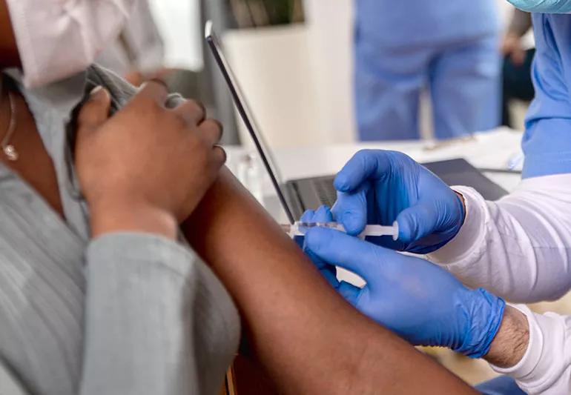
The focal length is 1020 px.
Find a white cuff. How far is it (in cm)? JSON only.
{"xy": [543, 356], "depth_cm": 97.1}
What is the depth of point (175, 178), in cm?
83.6
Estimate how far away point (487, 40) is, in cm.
198.3
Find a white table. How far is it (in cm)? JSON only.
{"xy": [419, 150], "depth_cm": 149.0}
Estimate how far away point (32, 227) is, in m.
0.83
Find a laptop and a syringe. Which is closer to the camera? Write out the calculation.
Laptop: at (322, 185), depth ~ 129.9 cm
Syringe: at (340, 227), depth ~ 101.1 cm
Depths: 101.1 < 129.9
Closer to the camera: syringe
